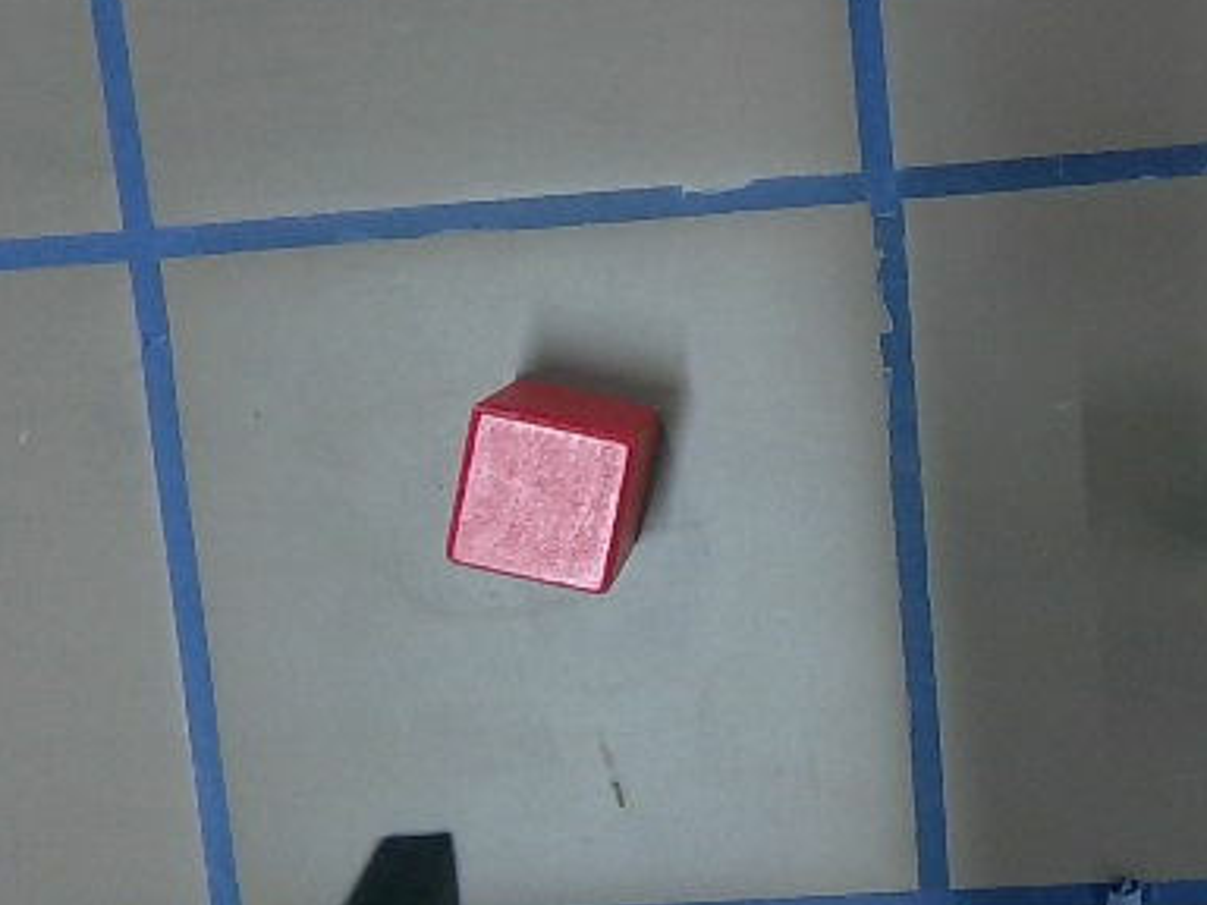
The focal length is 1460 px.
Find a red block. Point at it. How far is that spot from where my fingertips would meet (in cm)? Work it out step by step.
Where the fingertips would meet: pixel (891, 858), depth ≈ 16.0 cm
Red block: pixel (557, 457), depth ≈ 42.1 cm
Ahead = object depth − fingertip depth = 42.1 − 16.0 = 26.1 cm
Right of the fingertips ≈ -7.6 cm
Down from the fingertips ≈ -2.2 cm
Straight-line distance = √(ahead² + right² + down²) = √(26.1² + (-7.6)² + (-2.2)²) = 27.3 cm
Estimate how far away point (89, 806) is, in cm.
49.5
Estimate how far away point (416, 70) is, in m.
0.459
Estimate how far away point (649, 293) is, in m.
0.465
